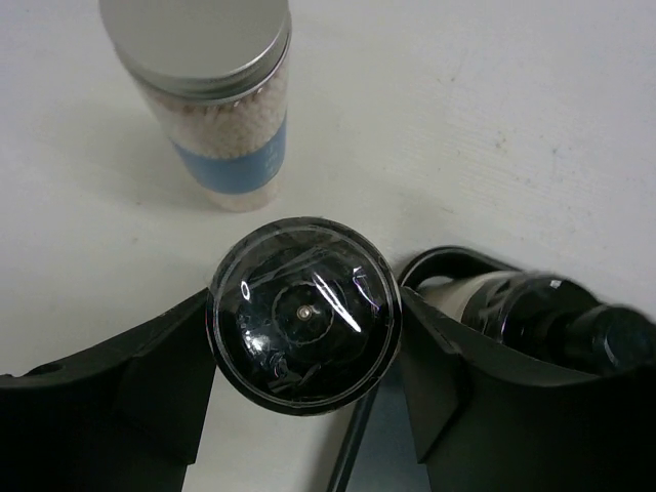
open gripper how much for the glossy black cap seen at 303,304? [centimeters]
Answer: approximately 6.1 centimetres
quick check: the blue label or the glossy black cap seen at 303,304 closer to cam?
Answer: the glossy black cap
